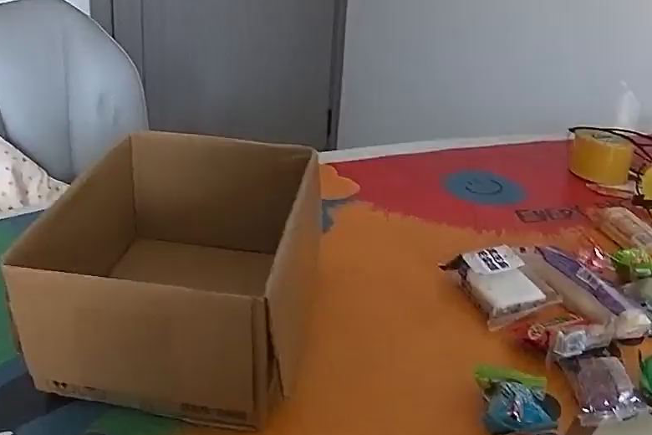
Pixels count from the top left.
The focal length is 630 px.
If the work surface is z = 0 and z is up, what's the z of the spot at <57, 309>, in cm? roughly 8.0 centimeters
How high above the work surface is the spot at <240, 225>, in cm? roughly 3.1 centimeters
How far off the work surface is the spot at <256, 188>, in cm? roughly 6.5 centimeters
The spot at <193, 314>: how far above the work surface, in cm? roughly 8.9 centimeters
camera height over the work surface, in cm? roughly 28.1 centimeters
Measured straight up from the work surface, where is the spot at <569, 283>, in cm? roughly 2.4 centimeters
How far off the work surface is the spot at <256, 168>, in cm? roughly 8.3 centimeters
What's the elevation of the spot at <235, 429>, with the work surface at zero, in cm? roughly 0.0 centimeters
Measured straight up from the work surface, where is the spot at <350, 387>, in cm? roughly 0.0 centimeters
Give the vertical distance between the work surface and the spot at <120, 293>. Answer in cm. roughly 9.6 centimeters
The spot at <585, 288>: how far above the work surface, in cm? roughly 2.6 centimeters
